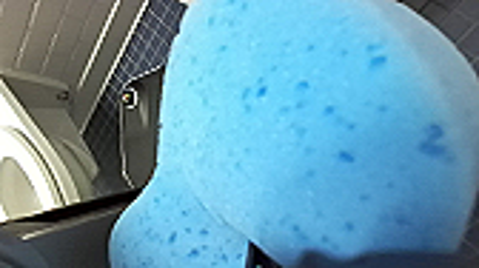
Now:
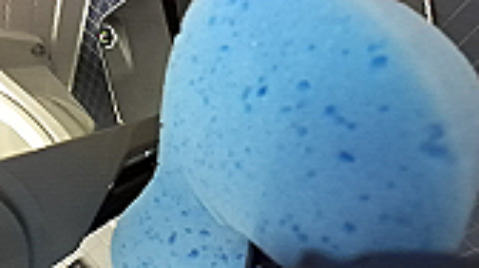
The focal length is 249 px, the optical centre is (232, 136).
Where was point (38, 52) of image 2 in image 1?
[62, 98]
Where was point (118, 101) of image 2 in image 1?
[126, 154]
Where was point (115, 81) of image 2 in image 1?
[128, 137]
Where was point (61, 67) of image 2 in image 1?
[79, 112]
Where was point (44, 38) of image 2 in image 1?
[71, 87]
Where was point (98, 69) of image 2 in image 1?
[113, 118]
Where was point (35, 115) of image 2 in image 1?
[45, 158]
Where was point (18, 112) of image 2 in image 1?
[30, 153]
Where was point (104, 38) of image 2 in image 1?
[126, 98]
